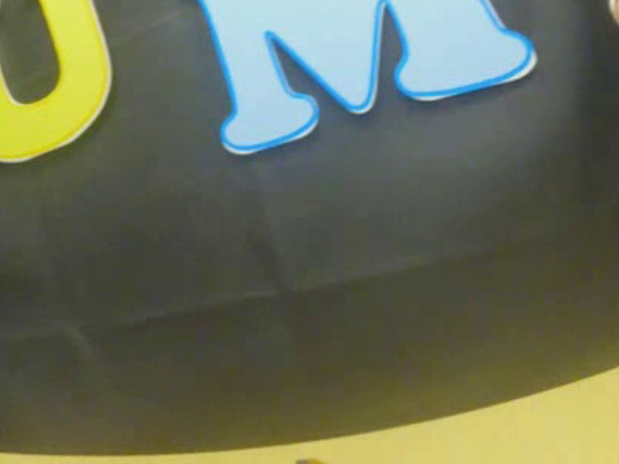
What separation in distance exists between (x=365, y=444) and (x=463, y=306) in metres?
0.20

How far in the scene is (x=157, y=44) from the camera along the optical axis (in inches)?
21.34

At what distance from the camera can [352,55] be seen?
0.51 meters

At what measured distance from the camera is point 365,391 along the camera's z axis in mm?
578

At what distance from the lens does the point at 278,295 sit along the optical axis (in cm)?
57.7

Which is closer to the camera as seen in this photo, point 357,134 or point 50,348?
point 357,134

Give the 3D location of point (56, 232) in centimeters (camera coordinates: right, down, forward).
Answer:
(-33.1, -0.1, 59.6)

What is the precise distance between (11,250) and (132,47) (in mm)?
350

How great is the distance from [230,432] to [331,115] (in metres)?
0.48

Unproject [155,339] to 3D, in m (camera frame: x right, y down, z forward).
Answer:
(-0.196, 0.158, 0.610)

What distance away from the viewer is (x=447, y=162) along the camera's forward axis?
1.672 ft

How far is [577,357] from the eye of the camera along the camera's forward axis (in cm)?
52.6

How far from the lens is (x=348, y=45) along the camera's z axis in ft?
1.66

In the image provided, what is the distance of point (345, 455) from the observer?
481mm

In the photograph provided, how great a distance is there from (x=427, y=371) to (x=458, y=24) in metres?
0.44

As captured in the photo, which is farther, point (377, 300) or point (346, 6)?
point (377, 300)

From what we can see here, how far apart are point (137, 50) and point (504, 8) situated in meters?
0.43

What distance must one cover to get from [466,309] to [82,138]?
51.7 centimetres

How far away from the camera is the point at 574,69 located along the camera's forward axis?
452mm

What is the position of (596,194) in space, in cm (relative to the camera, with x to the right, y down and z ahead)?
(31.9, -4.7, 48.4)
